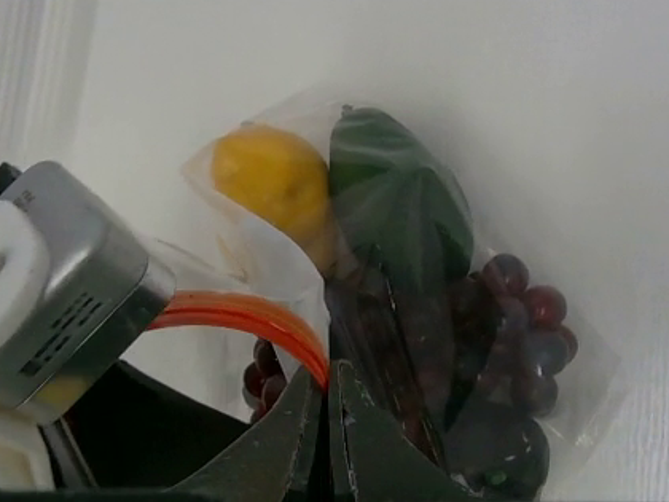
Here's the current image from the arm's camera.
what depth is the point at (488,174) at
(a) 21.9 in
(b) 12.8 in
b
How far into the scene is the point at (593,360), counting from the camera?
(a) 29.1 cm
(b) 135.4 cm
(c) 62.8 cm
a
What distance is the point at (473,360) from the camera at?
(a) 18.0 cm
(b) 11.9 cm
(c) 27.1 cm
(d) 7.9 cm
c
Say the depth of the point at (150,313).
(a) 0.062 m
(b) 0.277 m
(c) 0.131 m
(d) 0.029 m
c
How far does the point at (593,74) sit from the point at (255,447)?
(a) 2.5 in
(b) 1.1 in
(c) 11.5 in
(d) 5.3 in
c
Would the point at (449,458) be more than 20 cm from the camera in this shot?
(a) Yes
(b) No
a
